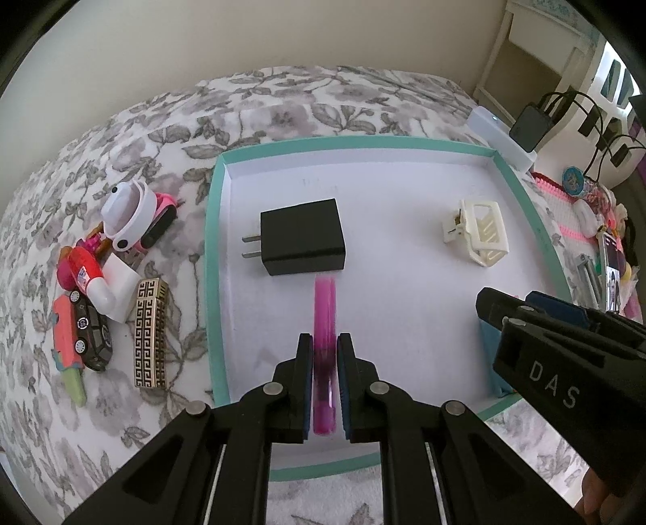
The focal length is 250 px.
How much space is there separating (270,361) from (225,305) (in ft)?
0.155

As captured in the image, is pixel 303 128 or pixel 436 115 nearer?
pixel 303 128

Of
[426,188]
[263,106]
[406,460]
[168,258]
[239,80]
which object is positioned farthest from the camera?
[239,80]

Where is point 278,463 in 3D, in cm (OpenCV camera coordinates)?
(-2.8, 11.8, 12.3)

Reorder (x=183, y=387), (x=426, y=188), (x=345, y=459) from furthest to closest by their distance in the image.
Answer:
(x=426, y=188)
(x=183, y=387)
(x=345, y=459)

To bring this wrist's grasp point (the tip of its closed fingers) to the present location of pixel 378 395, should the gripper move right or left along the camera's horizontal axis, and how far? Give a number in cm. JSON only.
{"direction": "right", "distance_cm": 1.9}

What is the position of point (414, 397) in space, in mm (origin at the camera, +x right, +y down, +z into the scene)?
(61, 78, 141)

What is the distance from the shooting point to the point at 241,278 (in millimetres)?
167

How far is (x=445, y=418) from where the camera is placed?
0.202 feet

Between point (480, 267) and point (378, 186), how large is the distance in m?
0.112

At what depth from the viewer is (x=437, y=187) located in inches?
8.09

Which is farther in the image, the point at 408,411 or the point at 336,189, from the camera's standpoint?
the point at 336,189

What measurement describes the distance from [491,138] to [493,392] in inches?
12.70

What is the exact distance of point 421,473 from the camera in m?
0.043

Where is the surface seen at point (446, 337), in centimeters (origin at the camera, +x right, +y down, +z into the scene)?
(8.8, 4.2, 15.6)

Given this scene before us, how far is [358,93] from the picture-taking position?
0.270 metres

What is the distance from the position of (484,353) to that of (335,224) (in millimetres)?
145

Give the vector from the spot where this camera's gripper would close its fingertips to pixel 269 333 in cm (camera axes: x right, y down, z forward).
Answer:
(-3.3, 0.1, 2.4)

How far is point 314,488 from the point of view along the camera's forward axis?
118 mm

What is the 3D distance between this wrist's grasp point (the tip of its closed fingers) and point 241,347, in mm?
56

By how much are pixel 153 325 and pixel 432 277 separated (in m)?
0.203

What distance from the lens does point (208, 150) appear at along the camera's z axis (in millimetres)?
218

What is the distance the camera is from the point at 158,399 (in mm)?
134

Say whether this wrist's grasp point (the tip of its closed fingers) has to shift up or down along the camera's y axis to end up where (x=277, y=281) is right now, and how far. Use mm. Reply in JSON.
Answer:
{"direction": "up", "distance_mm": 32}

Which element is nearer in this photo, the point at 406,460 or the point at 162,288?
the point at 406,460

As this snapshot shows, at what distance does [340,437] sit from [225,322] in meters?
0.104

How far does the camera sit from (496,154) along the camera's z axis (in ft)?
0.667
